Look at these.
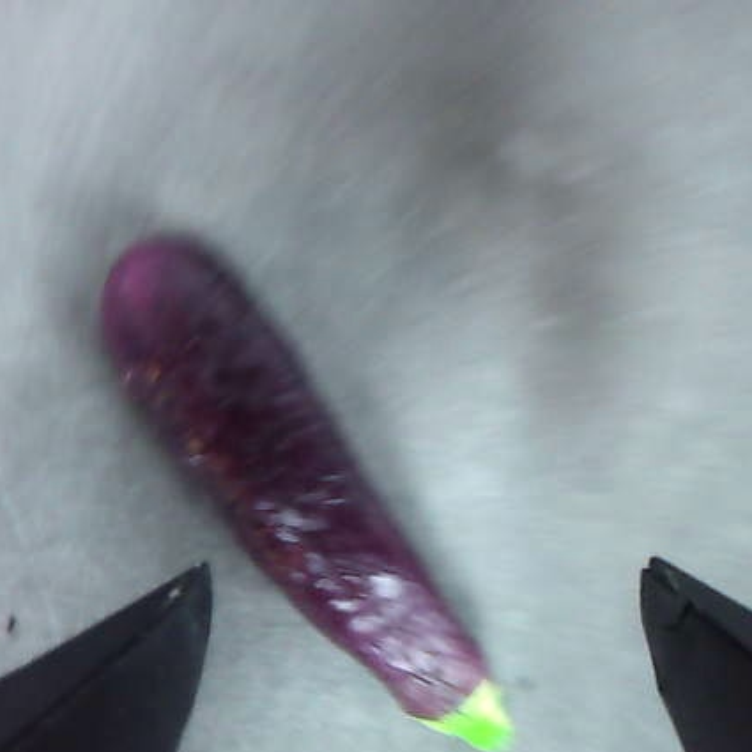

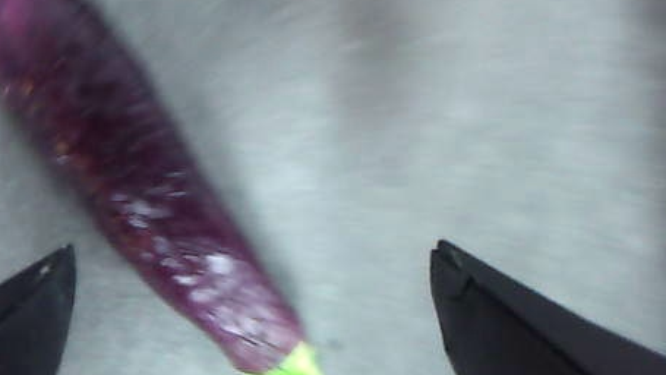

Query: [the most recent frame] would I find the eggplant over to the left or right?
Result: left
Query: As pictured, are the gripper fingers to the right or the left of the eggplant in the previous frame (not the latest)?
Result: right
